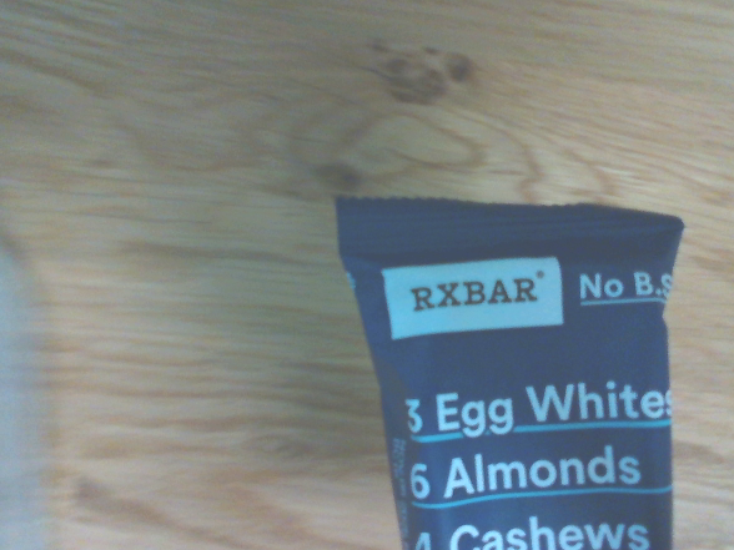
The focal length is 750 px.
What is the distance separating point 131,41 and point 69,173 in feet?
0.137

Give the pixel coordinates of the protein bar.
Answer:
(529,384)

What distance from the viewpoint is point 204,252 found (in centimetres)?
21.6

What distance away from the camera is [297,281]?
0.218m

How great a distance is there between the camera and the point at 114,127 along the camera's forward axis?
0.215 m

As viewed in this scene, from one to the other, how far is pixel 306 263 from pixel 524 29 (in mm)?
95

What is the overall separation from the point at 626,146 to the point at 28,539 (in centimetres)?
20.3

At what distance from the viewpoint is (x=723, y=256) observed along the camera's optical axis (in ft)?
0.739

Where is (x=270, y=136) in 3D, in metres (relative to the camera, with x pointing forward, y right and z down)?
(0.218, -0.028, -0.040)

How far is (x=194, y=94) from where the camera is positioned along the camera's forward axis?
0.217 metres

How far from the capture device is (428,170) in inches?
8.70

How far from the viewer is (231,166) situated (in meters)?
0.217

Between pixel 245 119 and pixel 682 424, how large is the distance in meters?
0.154

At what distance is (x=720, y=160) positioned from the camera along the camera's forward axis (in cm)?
22.7

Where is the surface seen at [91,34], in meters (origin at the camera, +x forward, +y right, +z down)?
(0.215, -0.078, -0.069)
